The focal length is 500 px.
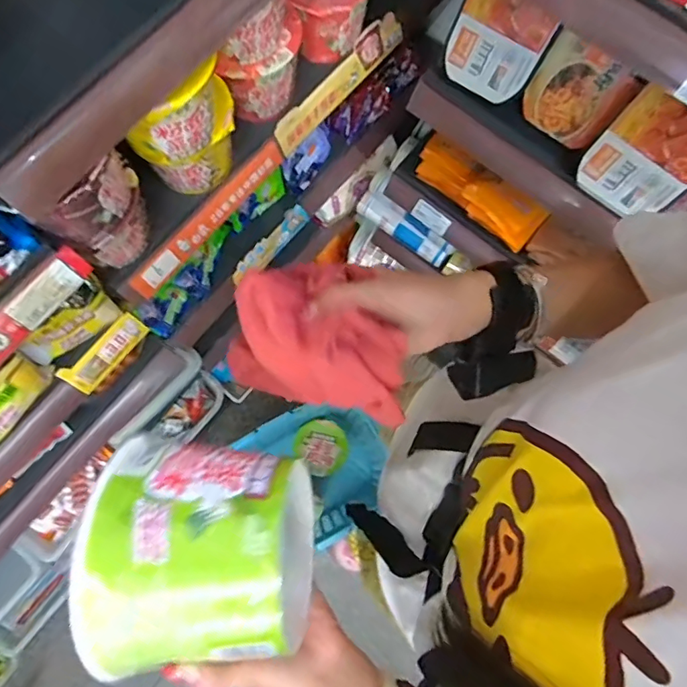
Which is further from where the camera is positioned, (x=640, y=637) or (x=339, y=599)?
(x=339, y=599)

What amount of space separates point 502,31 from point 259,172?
391mm

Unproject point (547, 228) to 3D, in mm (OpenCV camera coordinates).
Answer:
(365, -207, 914)

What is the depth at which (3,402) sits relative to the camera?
65.3 cm

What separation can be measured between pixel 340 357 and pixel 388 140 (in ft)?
3.374

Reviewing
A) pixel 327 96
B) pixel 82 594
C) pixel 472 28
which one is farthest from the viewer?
pixel 327 96

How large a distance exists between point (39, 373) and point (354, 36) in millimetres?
679

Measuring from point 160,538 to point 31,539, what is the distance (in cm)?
94.3

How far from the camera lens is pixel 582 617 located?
250mm

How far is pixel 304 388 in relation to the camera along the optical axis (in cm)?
33.3

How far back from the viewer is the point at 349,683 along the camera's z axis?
356 millimetres

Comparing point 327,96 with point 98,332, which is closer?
point 98,332

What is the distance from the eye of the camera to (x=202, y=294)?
99.0 cm

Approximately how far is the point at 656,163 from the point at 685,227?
15.98 inches

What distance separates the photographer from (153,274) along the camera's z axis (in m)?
0.720

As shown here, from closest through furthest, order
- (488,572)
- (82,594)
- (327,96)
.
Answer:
1. (82,594)
2. (488,572)
3. (327,96)

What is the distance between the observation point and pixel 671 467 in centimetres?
23.2

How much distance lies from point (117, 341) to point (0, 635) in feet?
3.105

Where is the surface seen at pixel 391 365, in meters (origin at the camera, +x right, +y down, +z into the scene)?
(0.031, 0.014, 0.335)

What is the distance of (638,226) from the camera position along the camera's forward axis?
363 mm

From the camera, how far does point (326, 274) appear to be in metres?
0.341

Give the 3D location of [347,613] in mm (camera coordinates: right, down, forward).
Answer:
(10, 748, 1415)

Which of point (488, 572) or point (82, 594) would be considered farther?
point (488, 572)
